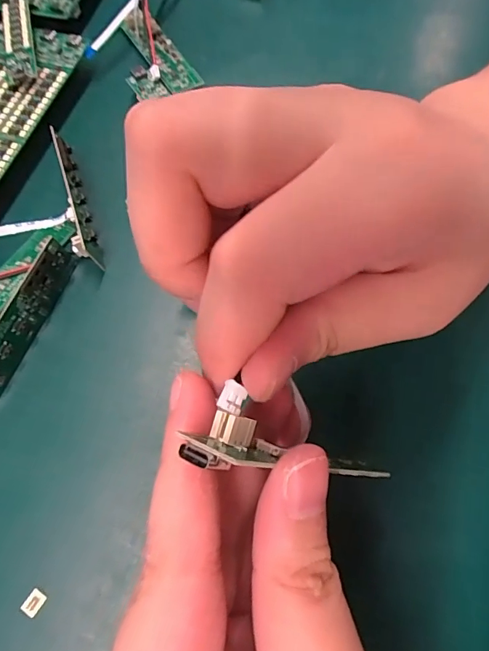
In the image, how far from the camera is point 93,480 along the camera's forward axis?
0.19 m

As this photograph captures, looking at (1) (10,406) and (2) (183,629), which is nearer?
(2) (183,629)

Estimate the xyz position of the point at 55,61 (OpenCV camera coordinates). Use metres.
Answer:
(-0.115, -0.161, 0.265)

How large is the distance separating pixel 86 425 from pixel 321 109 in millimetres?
166

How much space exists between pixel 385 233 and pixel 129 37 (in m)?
0.29

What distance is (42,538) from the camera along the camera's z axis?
180 millimetres

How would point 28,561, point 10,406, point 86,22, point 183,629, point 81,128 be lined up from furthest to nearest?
1. point 86,22
2. point 81,128
3. point 10,406
4. point 28,561
5. point 183,629

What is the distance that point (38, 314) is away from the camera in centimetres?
20.9

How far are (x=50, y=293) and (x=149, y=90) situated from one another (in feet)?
0.48

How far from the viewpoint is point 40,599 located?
0.548 feet

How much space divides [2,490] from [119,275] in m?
0.11

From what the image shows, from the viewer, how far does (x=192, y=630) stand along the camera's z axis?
0.257ft

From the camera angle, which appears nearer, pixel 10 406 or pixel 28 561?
pixel 28 561

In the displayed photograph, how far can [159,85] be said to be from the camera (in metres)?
0.27

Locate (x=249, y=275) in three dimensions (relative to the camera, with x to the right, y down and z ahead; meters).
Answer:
(0.001, -0.009, 0.082)

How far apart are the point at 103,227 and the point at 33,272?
50 millimetres

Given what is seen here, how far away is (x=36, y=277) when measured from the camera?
0.659ft

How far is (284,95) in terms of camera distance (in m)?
0.09

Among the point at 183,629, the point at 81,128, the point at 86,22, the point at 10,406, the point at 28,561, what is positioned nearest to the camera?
the point at 183,629

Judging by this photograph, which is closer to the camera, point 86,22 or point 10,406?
point 10,406

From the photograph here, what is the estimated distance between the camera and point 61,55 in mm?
266

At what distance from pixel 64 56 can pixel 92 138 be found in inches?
2.11

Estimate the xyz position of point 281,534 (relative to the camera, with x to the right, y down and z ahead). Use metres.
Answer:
(0.007, 0.041, 0.086)
